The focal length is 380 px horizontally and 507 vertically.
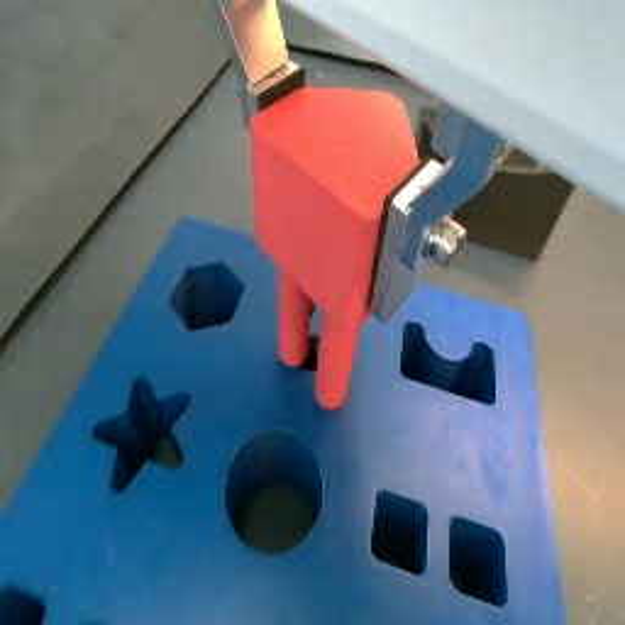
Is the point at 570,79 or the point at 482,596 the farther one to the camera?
the point at 482,596

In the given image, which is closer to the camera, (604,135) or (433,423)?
(604,135)

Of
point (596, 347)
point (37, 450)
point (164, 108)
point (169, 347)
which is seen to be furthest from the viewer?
point (164, 108)

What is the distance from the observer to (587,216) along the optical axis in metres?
0.364

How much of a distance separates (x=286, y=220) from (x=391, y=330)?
0.103m

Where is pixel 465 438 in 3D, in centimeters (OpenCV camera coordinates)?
(7.8, 4.5, 18.5)

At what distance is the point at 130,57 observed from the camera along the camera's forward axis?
367 mm

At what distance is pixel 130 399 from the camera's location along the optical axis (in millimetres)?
191

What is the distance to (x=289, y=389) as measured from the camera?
7.67 inches

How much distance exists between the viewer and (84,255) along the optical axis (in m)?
0.308

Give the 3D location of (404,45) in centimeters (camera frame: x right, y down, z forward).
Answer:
(1.9, -3.9, 7.2)

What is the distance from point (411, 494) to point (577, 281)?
0.807ft

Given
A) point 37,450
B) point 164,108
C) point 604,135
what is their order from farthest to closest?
1. point 164,108
2. point 37,450
3. point 604,135

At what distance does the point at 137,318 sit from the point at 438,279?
0.741ft

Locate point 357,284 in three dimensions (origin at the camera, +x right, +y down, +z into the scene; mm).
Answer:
(17, -8, 126)

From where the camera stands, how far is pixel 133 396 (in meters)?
0.194

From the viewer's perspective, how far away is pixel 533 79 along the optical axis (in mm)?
61

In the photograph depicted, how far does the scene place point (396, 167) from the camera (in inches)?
4.84

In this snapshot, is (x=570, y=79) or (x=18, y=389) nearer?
(x=570, y=79)

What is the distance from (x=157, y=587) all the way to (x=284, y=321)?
0.317 ft

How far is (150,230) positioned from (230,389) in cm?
18.3

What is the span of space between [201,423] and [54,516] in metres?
0.065

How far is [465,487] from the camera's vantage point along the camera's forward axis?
173mm
